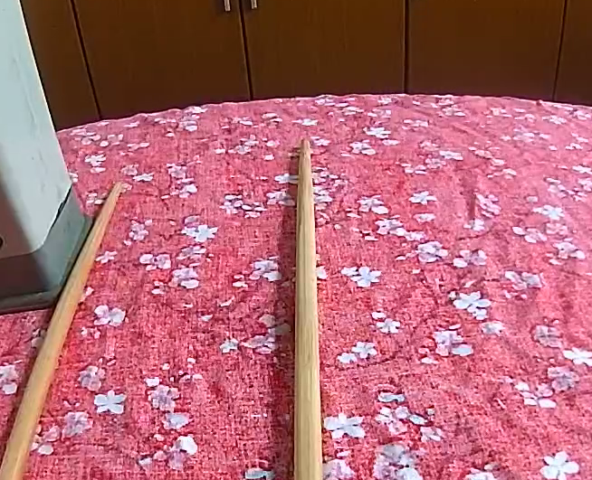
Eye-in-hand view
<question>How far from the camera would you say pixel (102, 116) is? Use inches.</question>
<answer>53.2 inches</answer>
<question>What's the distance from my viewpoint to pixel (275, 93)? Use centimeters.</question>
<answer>137.1 centimeters</answer>
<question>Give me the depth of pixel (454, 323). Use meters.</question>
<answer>0.173 meters</answer>
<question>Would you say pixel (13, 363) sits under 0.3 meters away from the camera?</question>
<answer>yes</answer>
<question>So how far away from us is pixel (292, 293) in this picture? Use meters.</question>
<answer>0.189 meters</answer>
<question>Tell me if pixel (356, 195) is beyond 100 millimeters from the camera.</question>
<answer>yes</answer>
